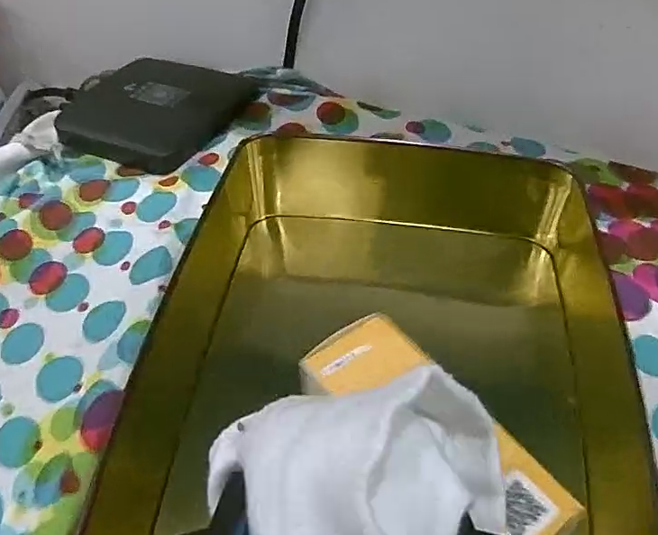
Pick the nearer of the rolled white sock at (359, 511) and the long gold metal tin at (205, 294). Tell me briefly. Looks like the rolled white sock.
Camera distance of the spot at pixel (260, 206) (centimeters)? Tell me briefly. Roughly 26.5 cm.
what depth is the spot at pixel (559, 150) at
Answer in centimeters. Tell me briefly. About 33.8 cm from the camera.
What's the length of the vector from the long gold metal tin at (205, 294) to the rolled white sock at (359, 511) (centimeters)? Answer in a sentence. The distance is about 13.8 cm.
